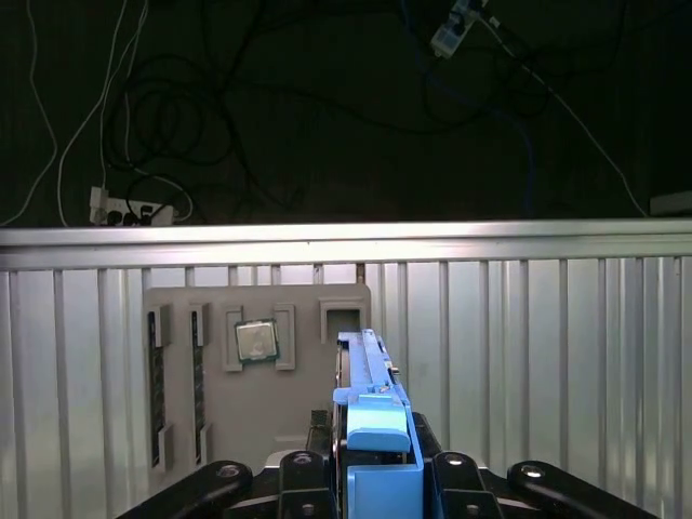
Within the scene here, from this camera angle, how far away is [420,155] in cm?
125.6

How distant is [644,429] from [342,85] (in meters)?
1.11

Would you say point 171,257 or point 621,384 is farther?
point 621,384

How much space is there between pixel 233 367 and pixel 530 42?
132.7cm

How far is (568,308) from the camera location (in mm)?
421

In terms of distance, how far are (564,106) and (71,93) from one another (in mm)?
1443

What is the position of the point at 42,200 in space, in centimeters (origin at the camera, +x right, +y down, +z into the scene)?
(-86.4, -18.4, 120.3)

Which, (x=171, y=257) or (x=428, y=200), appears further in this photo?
(x=428, y=200)

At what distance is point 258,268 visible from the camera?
0.40 m

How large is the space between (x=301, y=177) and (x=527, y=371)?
0.94 metres

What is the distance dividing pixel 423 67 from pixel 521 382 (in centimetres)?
108.3

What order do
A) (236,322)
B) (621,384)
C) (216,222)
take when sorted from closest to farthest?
(236,322) → (621,384) → (216,222)

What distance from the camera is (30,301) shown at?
389 mm

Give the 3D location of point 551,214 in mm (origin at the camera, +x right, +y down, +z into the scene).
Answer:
(622, -153, 1286)

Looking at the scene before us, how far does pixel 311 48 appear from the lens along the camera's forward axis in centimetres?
122.9

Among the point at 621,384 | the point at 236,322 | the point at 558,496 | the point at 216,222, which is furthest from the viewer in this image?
the point at 216,222

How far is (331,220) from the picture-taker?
48.98 inches

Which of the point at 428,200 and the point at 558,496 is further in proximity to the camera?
the point at 428,200

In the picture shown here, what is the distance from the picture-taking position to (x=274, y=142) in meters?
1.23

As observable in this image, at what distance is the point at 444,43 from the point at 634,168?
2.269ft

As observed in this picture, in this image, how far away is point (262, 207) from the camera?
1232 mm

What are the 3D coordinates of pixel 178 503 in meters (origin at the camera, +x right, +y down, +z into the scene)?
(-0.036, 0.052, 0.092)

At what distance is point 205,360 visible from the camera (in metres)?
0.39
